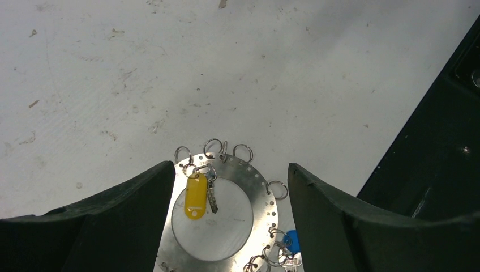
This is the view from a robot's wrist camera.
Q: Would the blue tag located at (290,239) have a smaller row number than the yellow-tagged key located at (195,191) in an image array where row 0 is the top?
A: no
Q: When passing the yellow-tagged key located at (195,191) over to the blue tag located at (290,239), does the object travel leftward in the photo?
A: no
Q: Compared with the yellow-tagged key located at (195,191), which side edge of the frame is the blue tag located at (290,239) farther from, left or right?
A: left
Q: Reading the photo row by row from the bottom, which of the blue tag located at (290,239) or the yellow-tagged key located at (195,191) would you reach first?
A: the blue tag
